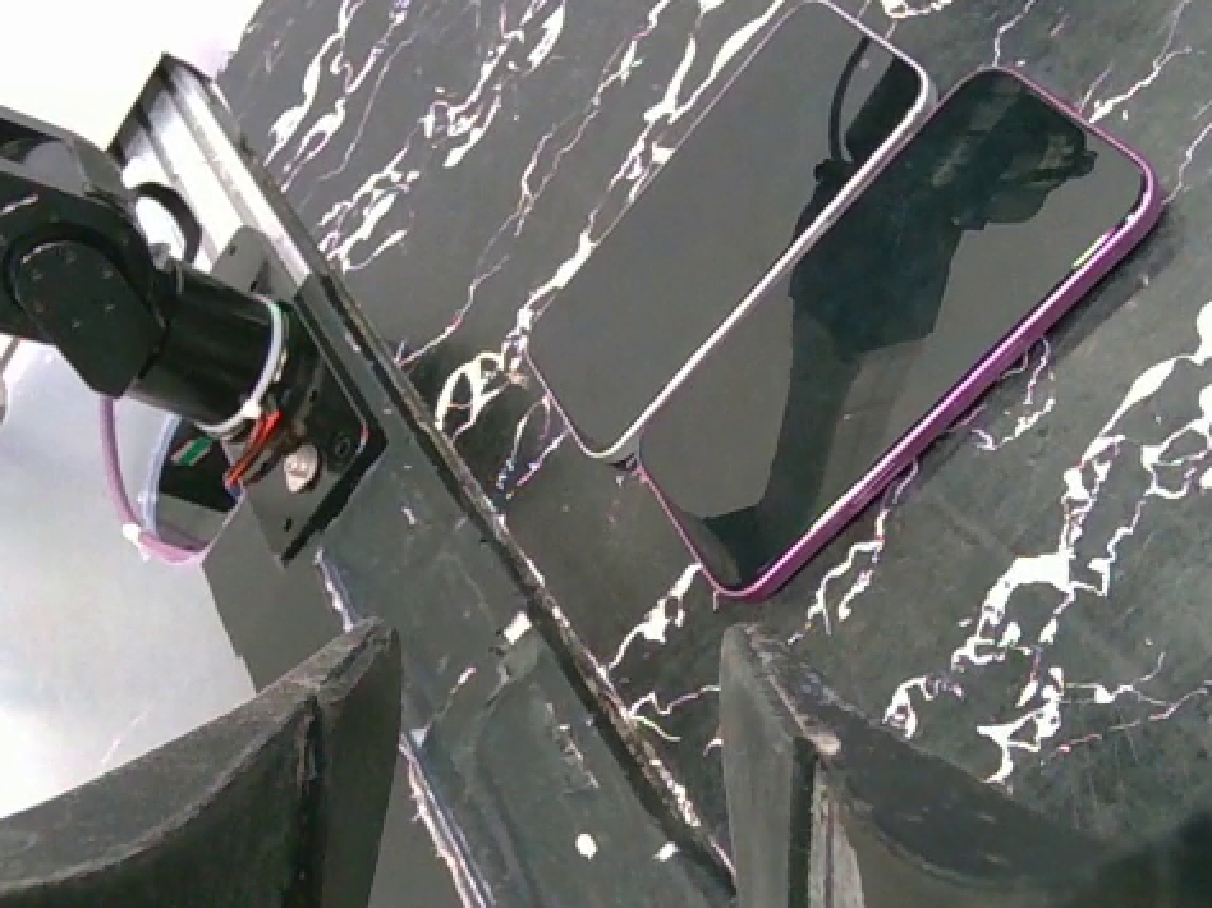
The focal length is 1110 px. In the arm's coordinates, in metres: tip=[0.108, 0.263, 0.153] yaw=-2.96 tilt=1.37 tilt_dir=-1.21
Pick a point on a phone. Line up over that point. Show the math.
Phone: at (1006, 208)
Going straight down, the gripper lands at: (984, 785)
Error right in the image ≈ 0.034 m
Error up in the image ≈ 0.134 m
Image right, in the arm's axes = (cos(yaw), sin(yaw)) = (cos(-2.96), sin(-2.96)) = (-0.984, -0.181)
Image up, in the arm's axes = (-sin(yaw), cos(yaw)) = (0.181, -0.984)
Move = error right × image right + error up × image up = 0.034 × (-0.984, -0.181) + 0.134 × (0.181, -0.984) = (-0.009, -0.138) m
Target = tip + move = (0.108, 0.263) + (-0.009, -0.138) = (0.099, 0.125) m
Length of the move = √((-0.009)² + (-0.138)²) = 0.138 m
Lined up before the move (within 0.02 m)? 0.138 ≥ 0.02, so no
